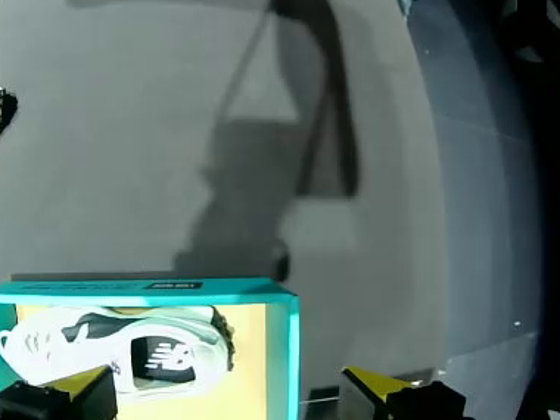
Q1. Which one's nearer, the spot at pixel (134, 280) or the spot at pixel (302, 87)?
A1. Closer: the spot at pixel (134, 280)

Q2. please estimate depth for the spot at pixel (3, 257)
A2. 314 millimeters.

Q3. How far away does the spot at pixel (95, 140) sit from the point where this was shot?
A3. The camera is 361 millimeters from the spot at pixel (95, 140).

